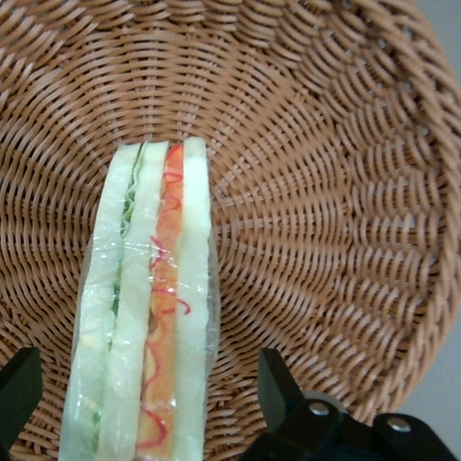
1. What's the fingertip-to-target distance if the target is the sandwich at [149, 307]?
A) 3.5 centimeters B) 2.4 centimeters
A)
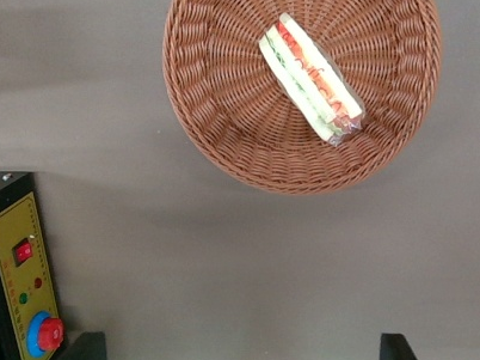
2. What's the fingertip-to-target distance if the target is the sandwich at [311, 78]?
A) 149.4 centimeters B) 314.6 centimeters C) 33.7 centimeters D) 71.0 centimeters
C)
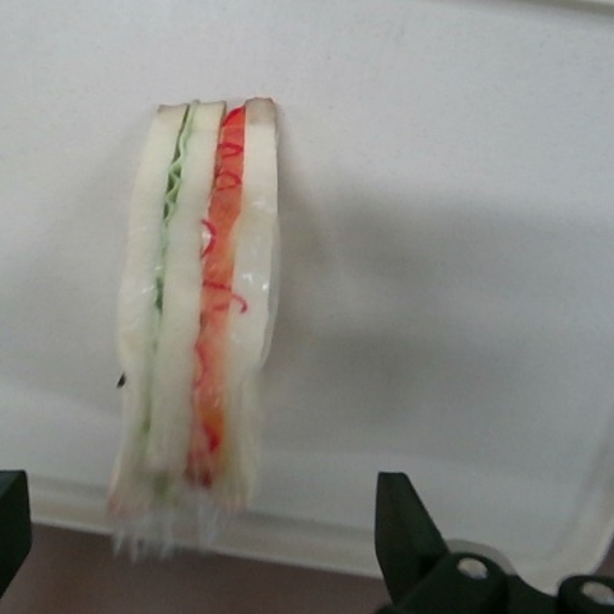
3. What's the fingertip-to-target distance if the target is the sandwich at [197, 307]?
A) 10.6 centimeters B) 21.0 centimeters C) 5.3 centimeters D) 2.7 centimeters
C)
